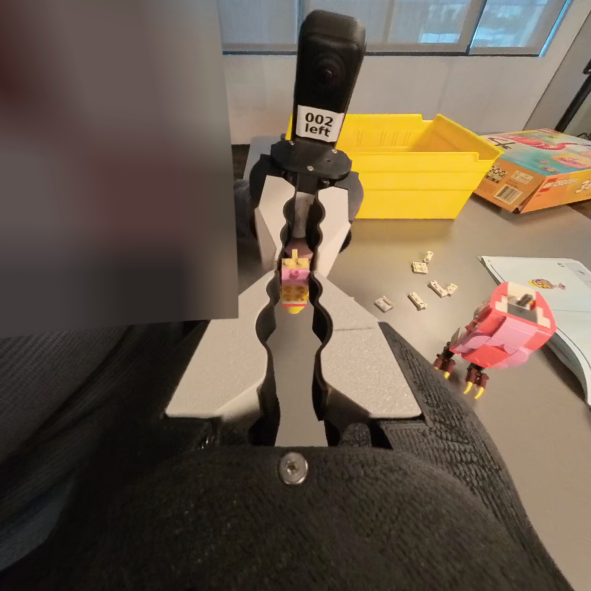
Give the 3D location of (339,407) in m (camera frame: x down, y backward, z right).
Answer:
(0.031, -0.069, 0.012)

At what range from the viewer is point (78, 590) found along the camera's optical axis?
3.7cm

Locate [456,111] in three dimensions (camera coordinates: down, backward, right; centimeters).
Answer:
(-189.9, -255.6, 165.5)

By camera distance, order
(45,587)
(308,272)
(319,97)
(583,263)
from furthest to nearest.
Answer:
(583,263)
(319,97)
(308,272)
(45,587)

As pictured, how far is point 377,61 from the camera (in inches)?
88.77

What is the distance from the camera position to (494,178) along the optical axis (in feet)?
1.379

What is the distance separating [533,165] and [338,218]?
0.422 metres

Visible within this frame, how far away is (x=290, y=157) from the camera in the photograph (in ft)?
0.704

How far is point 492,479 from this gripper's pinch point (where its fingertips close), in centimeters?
12.1

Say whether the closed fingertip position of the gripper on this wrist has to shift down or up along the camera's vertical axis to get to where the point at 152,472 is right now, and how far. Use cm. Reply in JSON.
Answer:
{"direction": "down", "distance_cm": 4.9}

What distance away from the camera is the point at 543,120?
2532mm

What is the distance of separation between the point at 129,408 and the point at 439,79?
11.252 ft

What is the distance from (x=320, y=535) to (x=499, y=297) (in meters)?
0.186

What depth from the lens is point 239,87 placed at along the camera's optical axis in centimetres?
227.7

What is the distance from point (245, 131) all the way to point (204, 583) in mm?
3041

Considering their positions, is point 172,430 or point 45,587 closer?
point 45,587

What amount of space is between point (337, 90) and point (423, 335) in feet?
0.742

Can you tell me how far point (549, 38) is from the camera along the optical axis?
2.233 metres

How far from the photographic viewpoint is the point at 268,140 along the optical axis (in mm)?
681

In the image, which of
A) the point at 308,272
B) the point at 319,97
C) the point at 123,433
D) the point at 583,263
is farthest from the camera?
the point at 583,263

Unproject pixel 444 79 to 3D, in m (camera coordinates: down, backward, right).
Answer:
(-2.073, -2.380, 1.432)

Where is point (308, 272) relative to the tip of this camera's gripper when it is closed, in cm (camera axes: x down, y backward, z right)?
(0.0, 0.9, 0.8)

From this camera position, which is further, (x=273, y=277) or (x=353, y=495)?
(x=273, y=277)

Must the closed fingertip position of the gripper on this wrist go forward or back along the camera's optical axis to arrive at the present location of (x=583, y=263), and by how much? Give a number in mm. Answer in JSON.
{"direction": "forward", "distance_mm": 173}

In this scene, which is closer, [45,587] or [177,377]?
[45,587]

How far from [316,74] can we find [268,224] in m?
0.115

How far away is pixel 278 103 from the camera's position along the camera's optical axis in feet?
7.808
